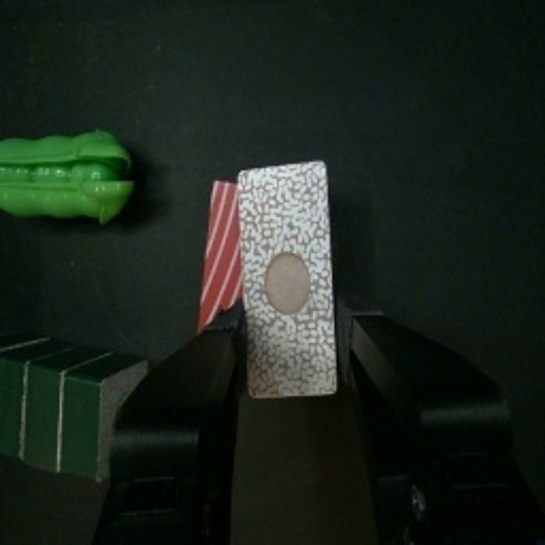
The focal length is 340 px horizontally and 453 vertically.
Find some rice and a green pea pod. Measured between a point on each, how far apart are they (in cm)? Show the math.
Rice: pixel (288, 277), depth ≈ 12.9 cm
Green pea pod: pixel (64, 175), depth ≈ 17.3 cm
Difference in the image plane ≈ 12.1 cm
Depth difference = 17.3 − 12.9 = 4.4 cm
Straight-line distance = √(difference in the image plane² + depth difference²) = √(12.1² + 4.4²) = 12.9 cm
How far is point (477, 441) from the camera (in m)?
0.071
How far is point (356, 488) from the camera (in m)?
0.174
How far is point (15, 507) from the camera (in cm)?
21.2
